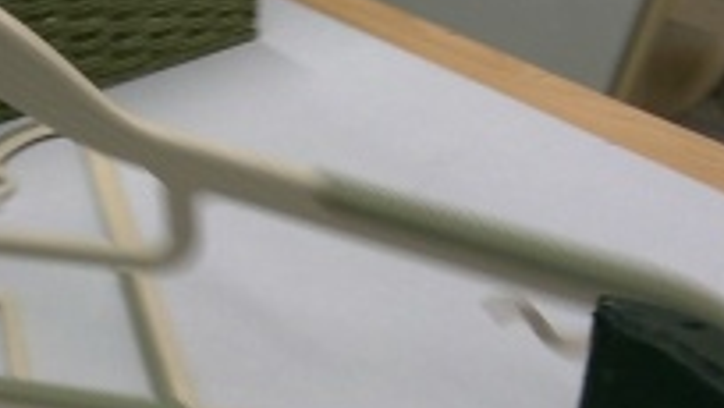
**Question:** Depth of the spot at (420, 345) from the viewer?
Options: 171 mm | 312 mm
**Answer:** 312 mm

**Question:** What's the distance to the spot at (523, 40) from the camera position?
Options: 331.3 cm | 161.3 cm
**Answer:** 161.3 cm

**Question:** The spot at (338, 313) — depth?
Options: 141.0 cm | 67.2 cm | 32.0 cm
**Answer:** 32.0 cm

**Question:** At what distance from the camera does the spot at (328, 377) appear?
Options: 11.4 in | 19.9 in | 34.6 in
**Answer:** 11.4 in

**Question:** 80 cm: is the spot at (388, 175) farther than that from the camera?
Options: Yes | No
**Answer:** No

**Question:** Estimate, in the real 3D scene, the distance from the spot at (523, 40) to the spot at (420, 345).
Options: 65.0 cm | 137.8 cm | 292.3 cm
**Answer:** 137.8 cm

